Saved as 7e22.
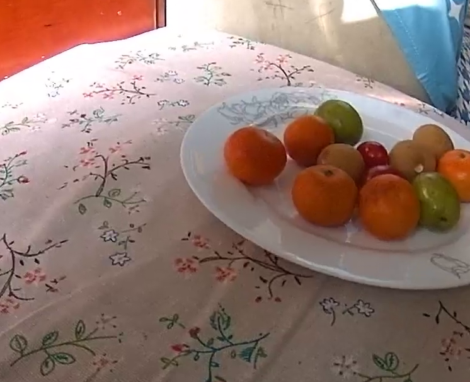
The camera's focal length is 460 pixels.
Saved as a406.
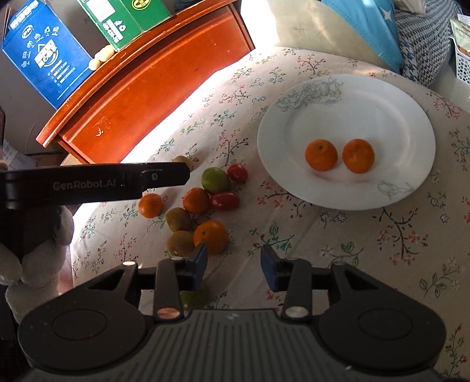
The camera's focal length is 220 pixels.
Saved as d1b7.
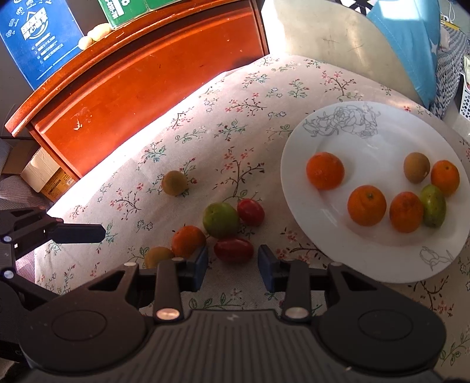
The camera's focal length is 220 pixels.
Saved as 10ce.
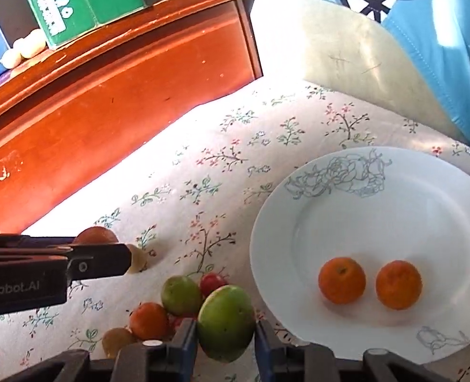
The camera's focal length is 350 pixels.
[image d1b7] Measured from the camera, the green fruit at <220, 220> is 0.168 m away.
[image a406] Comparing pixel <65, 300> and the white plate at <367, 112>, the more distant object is the white plate at <367, 112>.
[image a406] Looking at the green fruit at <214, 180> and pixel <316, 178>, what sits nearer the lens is pixel <316, 178>.
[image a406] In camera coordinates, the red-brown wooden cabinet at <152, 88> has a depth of 0.363 m.
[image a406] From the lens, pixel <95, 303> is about 0.053 m away.
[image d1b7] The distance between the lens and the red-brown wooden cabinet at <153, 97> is 0.317 m.
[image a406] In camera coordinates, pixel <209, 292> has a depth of 0.187 m.
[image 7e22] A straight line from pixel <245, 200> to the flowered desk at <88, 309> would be 0.095 m long.
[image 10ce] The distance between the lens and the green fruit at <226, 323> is 0.130 m.
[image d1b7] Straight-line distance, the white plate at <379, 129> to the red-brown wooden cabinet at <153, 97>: 0.329 m.
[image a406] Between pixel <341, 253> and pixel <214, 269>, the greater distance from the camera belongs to pixel <214, 269>.
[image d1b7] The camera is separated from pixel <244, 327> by 0.051 m.
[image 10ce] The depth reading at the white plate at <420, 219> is 0.253 m.
